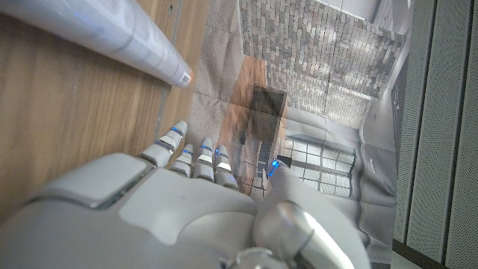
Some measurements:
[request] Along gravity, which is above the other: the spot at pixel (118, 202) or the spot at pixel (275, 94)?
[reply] the spot at pixel (275, 94)
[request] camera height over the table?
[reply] 94 mm
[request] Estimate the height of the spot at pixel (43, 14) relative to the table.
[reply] 23 mm
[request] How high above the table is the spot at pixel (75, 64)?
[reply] 0 mm
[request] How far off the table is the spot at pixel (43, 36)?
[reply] 0 mm
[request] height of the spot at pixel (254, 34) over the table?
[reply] 165 mm
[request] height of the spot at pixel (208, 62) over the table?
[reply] 25 mm
